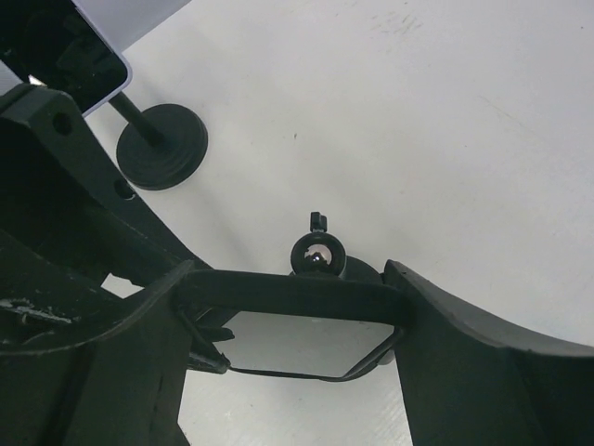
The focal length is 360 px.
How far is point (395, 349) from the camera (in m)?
0.131
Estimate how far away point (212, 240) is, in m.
0.381
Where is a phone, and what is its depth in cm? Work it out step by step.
Pixel: (52, 46)
Opposite edges: (22, 80), (91, 20)
Size in pixels = sqrt((91 - 22)**2 + (80 - 20)**2) = 91 px
Real size ~ 6.7 cm
Distance from the camera = focal length * real size / size in pixels = 360 * 6.7 / 91 = 26.5 cm
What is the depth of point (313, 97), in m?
0.422
